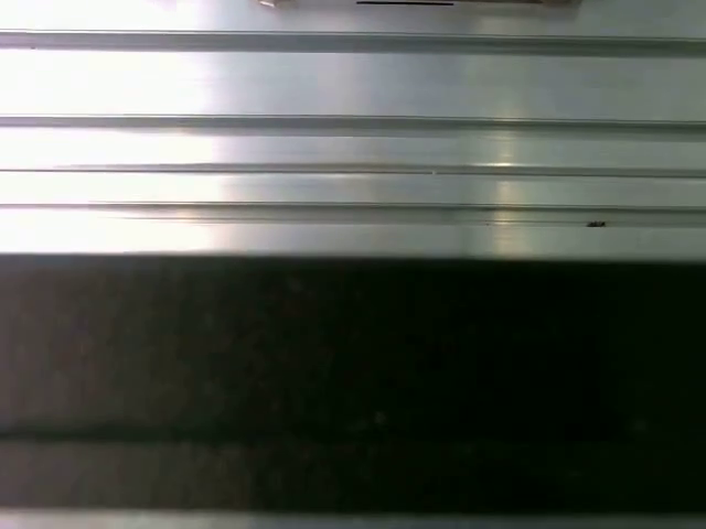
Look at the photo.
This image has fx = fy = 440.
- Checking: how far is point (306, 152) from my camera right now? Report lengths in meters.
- Maybe 0.201 meters.
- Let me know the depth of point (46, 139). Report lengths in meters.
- About 0.201 meters.
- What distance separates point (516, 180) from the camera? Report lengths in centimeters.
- Somewhere near 20.3 centimeters.
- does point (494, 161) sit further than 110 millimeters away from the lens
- yes
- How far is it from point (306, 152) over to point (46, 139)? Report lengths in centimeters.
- Around 12.1 centimeters.
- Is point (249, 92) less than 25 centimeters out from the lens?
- yes
